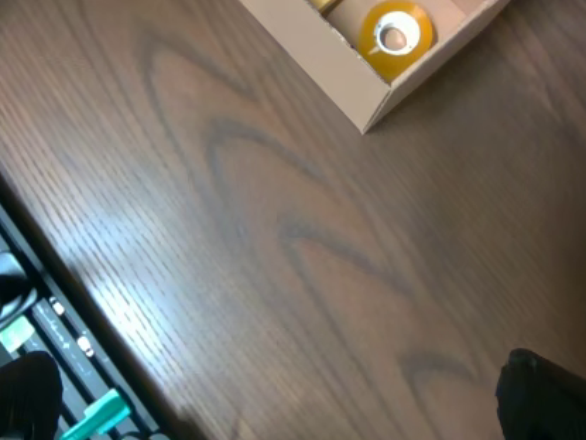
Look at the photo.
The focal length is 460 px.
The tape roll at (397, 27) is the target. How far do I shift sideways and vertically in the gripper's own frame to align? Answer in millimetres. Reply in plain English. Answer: You'd move 95mm right and 59mm up.
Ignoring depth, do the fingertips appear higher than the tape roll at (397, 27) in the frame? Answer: No.
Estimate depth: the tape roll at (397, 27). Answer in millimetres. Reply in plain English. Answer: About 357mm.
